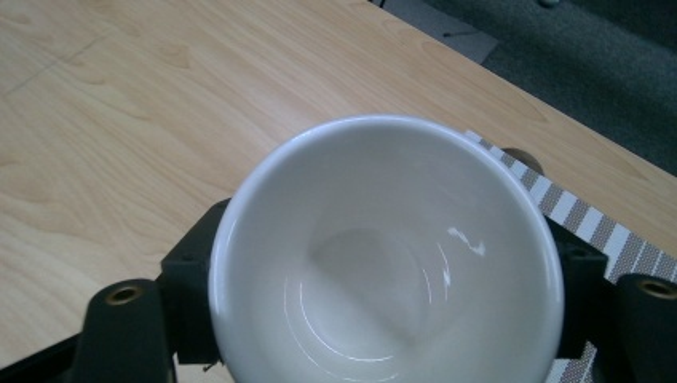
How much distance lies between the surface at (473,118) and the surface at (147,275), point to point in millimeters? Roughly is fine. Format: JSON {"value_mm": 297}
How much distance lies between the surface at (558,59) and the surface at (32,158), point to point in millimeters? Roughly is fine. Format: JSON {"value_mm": 1457}
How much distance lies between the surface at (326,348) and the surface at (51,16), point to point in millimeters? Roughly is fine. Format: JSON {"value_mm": 448}
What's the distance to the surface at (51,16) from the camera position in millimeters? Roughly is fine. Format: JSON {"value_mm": 352}
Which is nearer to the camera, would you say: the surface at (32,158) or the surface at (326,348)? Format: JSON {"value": "surface at (326,348)"}
